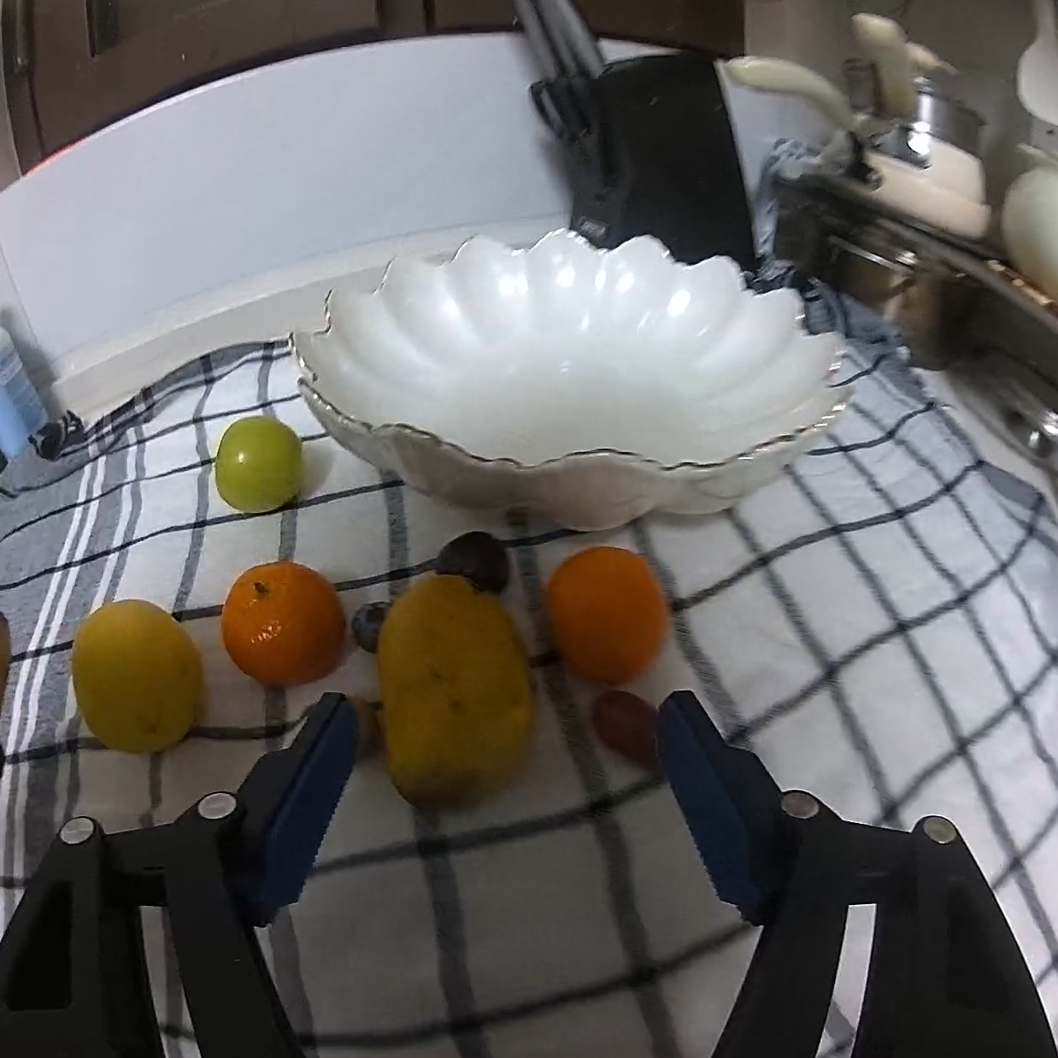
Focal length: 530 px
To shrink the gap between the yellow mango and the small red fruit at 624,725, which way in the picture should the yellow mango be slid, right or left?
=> right
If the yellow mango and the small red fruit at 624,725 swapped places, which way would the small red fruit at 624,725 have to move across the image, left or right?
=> left
